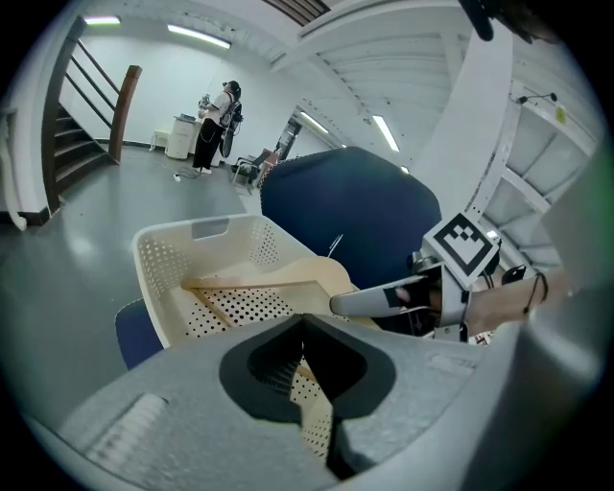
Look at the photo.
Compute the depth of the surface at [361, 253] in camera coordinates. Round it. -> 30 cm
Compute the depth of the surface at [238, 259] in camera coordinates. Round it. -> 34 cm
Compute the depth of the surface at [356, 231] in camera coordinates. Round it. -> 30 cm
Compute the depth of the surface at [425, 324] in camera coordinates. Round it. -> 12 cm
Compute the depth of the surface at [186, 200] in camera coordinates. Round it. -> 127 cm
